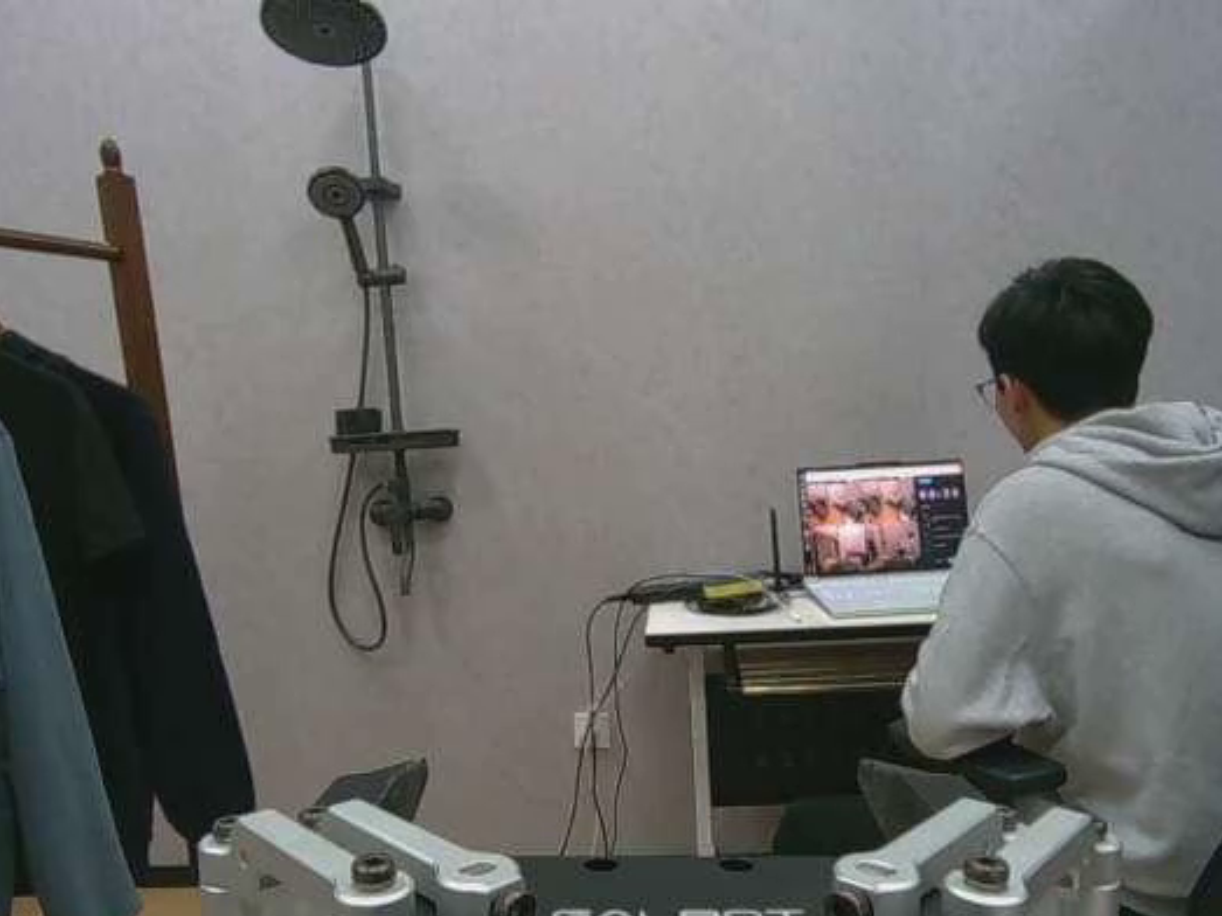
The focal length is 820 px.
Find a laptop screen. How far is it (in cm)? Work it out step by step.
Location: (882, 517)
Edges: (880, 464), (887, 572)
Span in pixels = sqrt((887 - 880)**2 + (572 - 464)**2) = 108 px
Physical span ~ 21.9 cm
Distance from the camera = focal length * physical span / span in pixels = 820 * 21.9 / 108 = 166.3 cm
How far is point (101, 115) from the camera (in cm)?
183.1
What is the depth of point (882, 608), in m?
1.474
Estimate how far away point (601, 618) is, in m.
1.890
